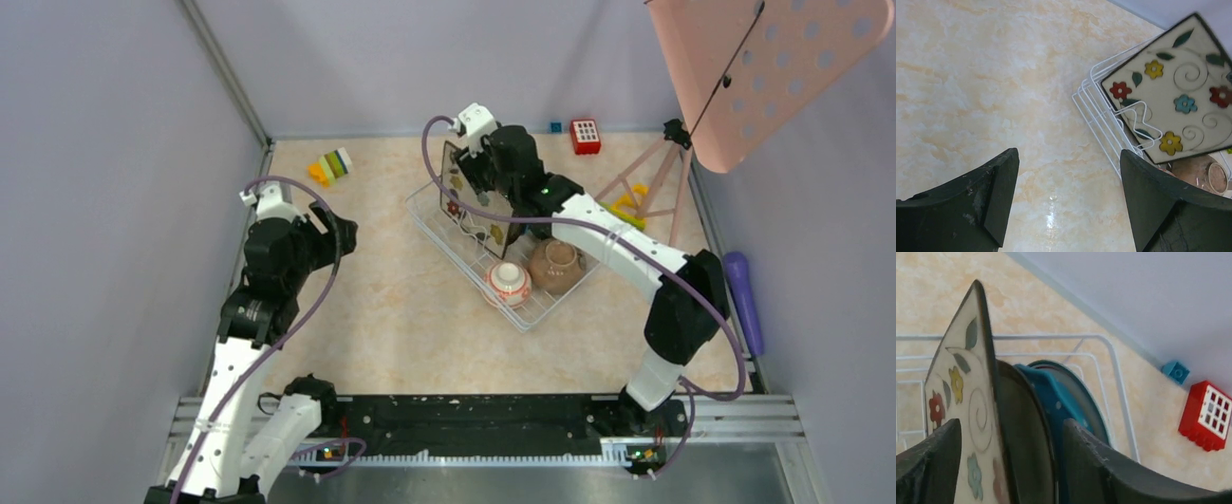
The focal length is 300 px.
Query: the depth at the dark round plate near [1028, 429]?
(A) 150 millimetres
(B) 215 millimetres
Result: B
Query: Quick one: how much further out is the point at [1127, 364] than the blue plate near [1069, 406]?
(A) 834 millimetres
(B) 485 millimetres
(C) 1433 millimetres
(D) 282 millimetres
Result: D
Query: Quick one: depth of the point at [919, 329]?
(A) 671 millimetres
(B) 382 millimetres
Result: B
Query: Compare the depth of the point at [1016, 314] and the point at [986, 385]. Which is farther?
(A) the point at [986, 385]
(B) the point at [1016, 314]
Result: B
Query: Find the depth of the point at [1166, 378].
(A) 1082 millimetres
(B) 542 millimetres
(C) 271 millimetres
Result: B
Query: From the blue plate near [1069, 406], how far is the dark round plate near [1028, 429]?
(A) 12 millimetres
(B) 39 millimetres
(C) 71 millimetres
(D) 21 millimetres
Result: B
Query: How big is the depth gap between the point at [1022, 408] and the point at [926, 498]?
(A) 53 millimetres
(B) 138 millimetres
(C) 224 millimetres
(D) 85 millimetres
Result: B
